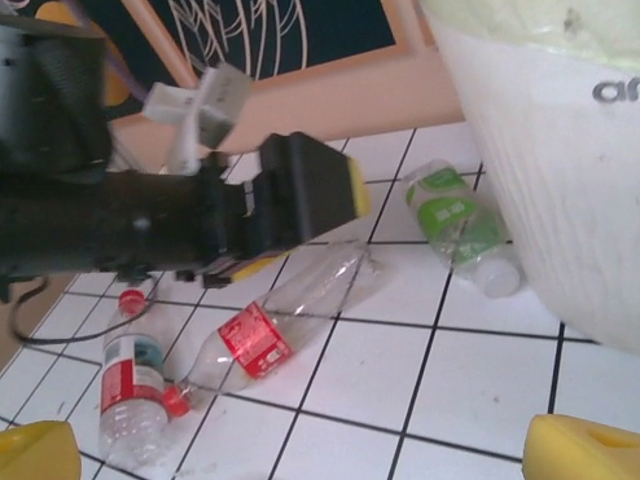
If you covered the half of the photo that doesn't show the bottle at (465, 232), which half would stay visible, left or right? right
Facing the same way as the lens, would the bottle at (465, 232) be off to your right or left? right
